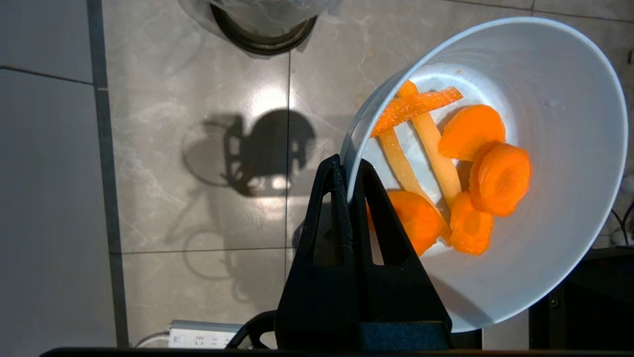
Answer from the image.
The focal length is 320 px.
Please compare the dish located at [554, 208] and point [218, 211] and say which is nearer to the camera.
The dish located at [554, 208], I think.

Is the gap between the camera and the scraps located at [475, 168] smaller than 26 cm?
yes

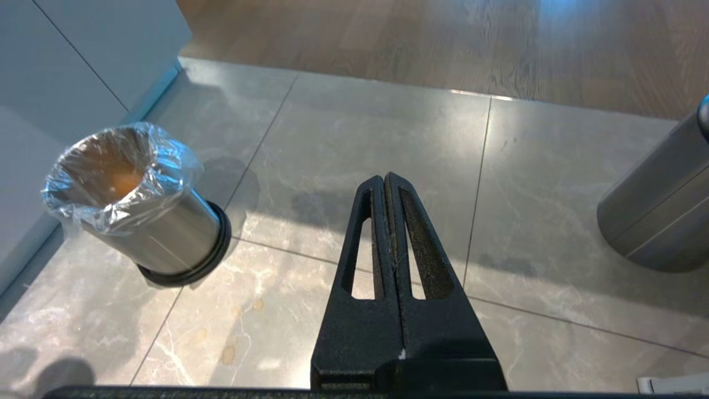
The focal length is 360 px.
Please compare point [23, 344] and the trash bin located at [133, 205] and say which is nearer to the camera.
The trash bin located at [133, 205], I think.

Is the gap between the camera and point [200, 40] smaller than 88 cm?
no

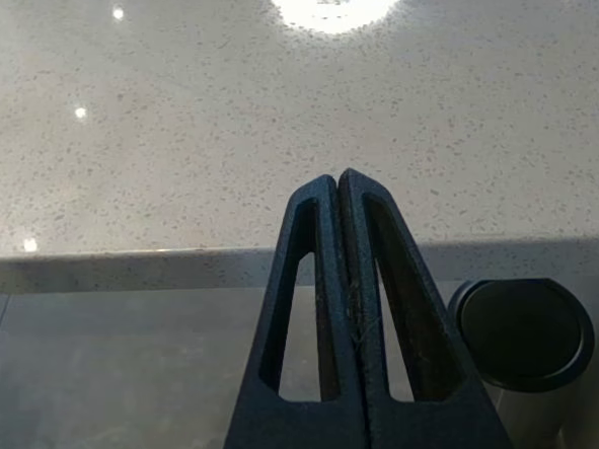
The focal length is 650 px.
Please compare point [311, 89] and the steel bin located at [524, 362] and say which is nearer to the camera.
Point [311, 89], I think.

Is the gap between the camera and point [252, 252] smaller than 30 cm?
no

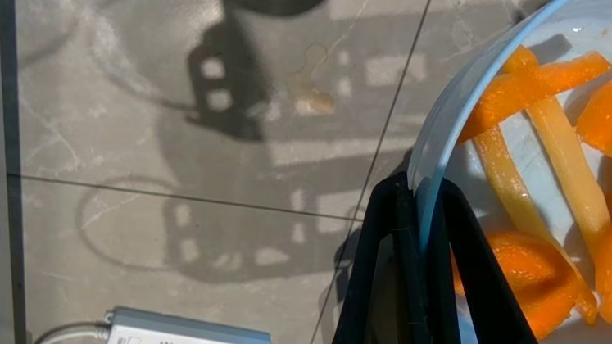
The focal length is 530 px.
Please compare point [361, 156] and point [277, 2] and say which is nearer to the camera.
Point [277, 2], I think.

Is the gap between the camera and the white power strip located at [189, 339] smaller than 100 cm?
yes

